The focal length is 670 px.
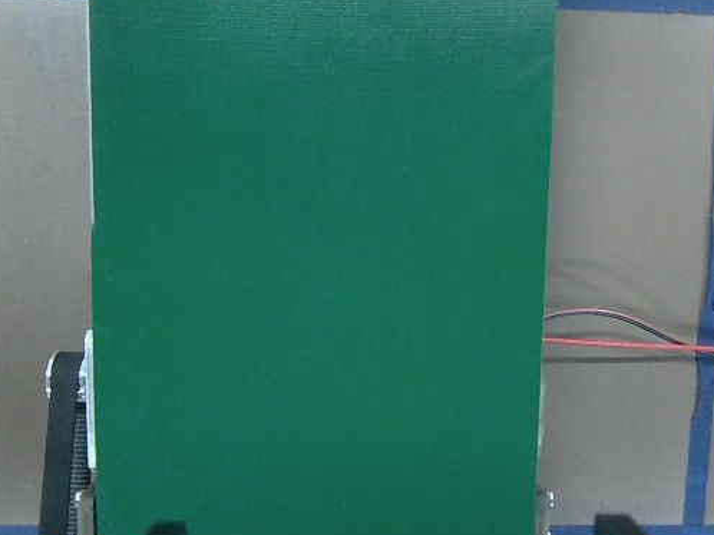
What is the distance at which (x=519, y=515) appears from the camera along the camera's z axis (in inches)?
8.84

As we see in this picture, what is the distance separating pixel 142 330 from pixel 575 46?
8.33 inches

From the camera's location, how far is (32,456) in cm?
28.8

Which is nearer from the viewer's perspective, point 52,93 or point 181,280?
point 181,280

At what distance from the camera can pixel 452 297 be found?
0.218 metres

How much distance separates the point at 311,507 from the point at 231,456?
32mm

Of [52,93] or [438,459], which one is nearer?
[438,459]

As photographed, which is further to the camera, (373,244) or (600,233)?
(600,233)

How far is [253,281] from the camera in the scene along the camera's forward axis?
8.49 inches

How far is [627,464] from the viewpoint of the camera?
303 mm

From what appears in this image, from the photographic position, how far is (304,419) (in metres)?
0.220

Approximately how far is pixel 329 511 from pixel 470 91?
0.479ft

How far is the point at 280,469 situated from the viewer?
22.1cm

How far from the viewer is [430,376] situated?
0.220m

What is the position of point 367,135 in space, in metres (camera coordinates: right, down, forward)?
(0.003, -0.042, 0.214)

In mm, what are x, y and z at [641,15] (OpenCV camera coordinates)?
(120, -107, 289)

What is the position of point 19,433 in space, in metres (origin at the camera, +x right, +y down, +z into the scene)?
(-0.149, 0.073, 0.287)

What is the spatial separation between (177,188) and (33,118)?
0.109 meters

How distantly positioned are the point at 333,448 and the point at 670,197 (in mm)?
186

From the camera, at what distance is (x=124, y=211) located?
0.694 ft

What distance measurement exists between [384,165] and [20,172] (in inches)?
6.48
